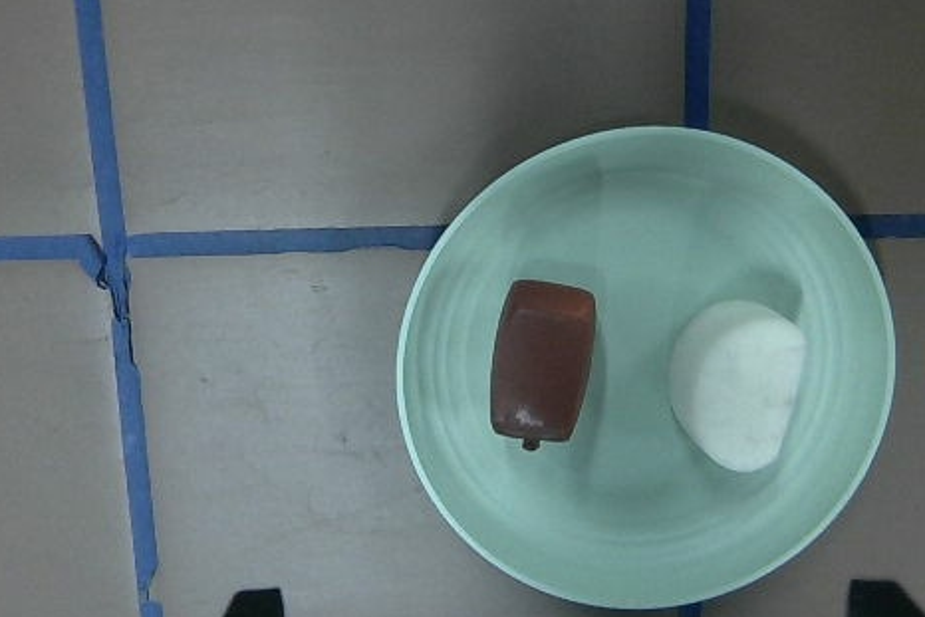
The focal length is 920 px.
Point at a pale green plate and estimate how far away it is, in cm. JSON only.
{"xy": [669, 223], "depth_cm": 37.4}
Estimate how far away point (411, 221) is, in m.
0.38
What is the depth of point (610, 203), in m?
0.37
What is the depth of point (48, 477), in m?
0.39
